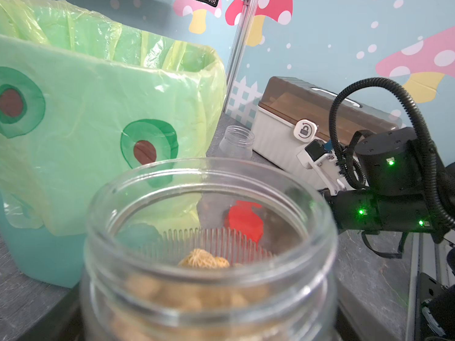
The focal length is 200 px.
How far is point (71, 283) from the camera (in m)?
0.235
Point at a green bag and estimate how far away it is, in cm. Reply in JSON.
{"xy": [53, 96], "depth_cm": 10.9}
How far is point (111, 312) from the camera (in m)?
0.069
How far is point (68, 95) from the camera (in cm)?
10.9
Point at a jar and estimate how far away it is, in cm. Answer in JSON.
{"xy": [236, 143], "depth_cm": 41.2}
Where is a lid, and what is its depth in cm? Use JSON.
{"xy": [293, 99], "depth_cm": 55.1}
